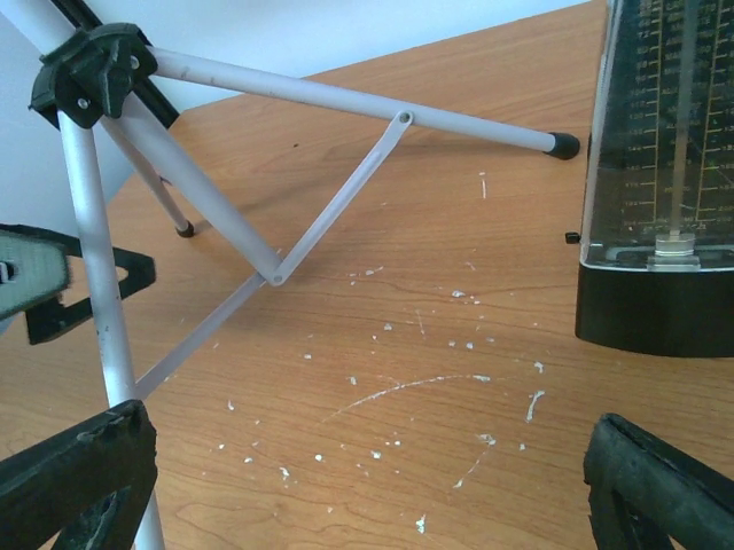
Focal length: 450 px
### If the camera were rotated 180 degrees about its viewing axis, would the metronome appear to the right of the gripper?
no

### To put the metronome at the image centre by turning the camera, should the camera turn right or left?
right

